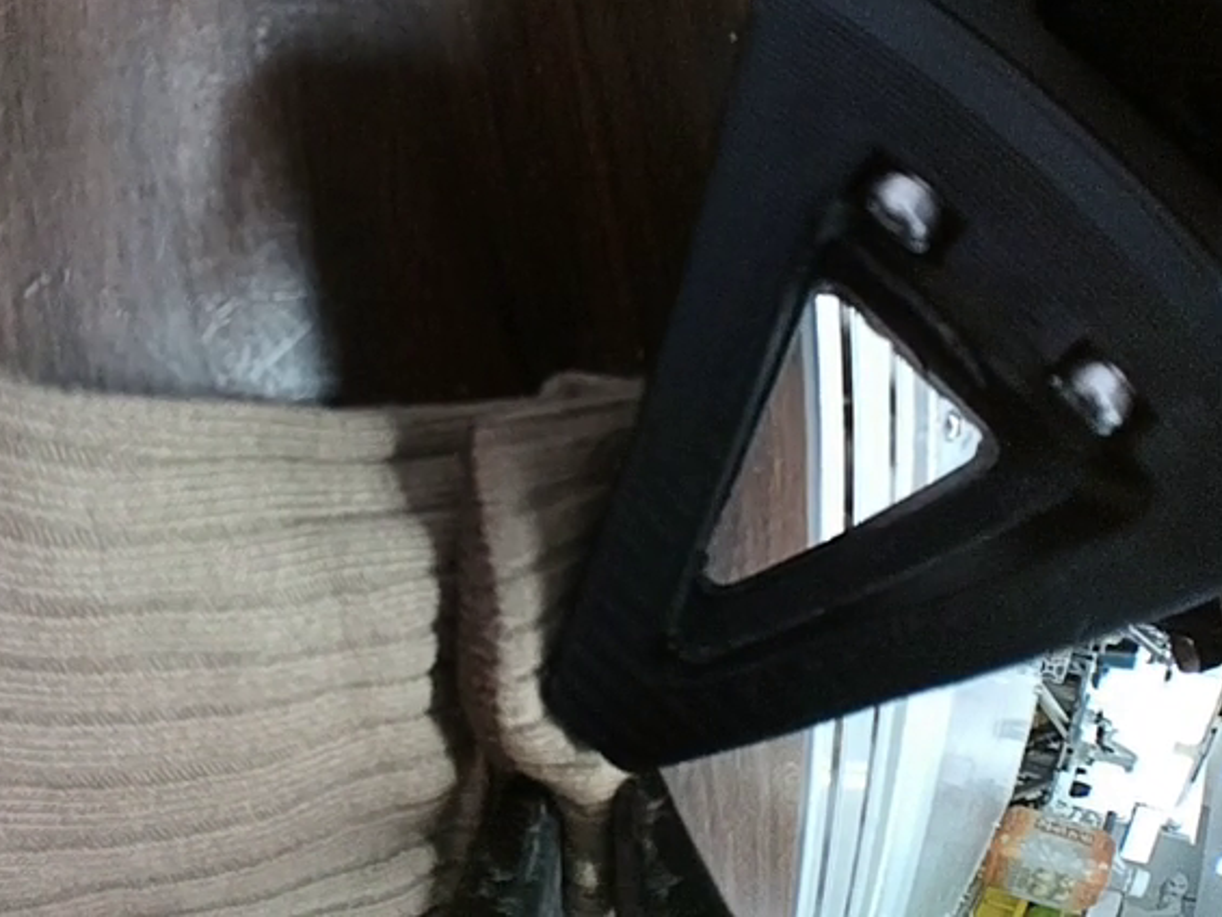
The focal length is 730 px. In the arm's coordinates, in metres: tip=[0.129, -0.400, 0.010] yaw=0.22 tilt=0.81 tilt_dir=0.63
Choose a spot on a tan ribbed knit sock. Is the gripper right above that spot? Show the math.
Tan ribbed knit sock: pixel (165, 634)
Where the gripper would land: (539, 769)
Error right in the picture ≈ -0.049 m
Error up in the picture ≈ 0.038 m
Picture right, in the arm's axes = (cos(yaw), sin(yaw)) = (cos(0.22), sin(0.22)) = (0.976, 0.218)
Picture up, in the arm's axes = (-sin(yaw), cos(yaw)) = (-0.218, 0.976)
Move = error right × picture right + error up × picture up = -0.049 × (0.976, 0.218) + 0.038 × (-0.218, 0.976) = (-0.056, 0.026) m
Target = tip + move = (0.129, -0.400) + (-0.056, 0.026) = (0.073, -0.374) m
Distance to move = √((-0.056)² + 0.026²) = 0.062 m
Lined up (within 0.02 m)? 0.062 ≥ 0.02, so no
